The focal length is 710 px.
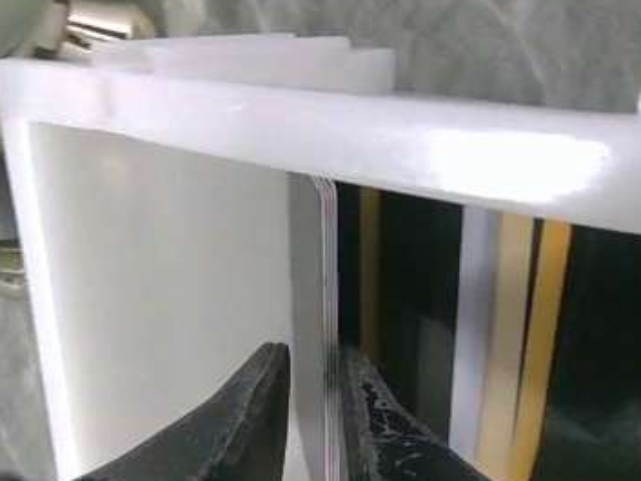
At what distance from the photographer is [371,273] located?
15.6 cm

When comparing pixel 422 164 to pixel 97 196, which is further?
pixel 97 196

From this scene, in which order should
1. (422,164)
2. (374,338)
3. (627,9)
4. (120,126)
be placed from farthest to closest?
(374,338) > (627,9) > (120,126) > (422,164)

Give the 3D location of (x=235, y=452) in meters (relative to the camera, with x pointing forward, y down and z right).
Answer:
(0.087, 0.026, -0.011)

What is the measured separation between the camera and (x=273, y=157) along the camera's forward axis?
0.09 meters

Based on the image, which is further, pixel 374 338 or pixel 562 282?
pixel 374 338

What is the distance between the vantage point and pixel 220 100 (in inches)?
3.80

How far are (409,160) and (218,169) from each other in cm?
8.2

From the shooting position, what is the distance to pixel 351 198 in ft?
0.49

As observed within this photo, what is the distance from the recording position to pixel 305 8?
0.600ft

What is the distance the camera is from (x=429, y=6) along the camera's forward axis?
16.0 centimetres

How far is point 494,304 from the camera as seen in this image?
141 millimetres

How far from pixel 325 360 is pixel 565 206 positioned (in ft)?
0.30

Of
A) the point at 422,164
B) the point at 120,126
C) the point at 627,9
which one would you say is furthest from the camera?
the point at 627,9

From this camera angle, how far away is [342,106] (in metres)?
0.09

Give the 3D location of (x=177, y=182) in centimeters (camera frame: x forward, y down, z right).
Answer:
(15.0, -1.2, -3.0)

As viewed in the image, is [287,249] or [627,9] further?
[287,249]

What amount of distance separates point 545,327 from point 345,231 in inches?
1.79

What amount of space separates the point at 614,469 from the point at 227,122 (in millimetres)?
102

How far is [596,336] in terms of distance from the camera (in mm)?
132

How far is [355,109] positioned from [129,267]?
8.2cm

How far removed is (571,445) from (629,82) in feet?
0.24

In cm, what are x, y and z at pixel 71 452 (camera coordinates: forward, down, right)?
(15.3, 4.6, -5.4)
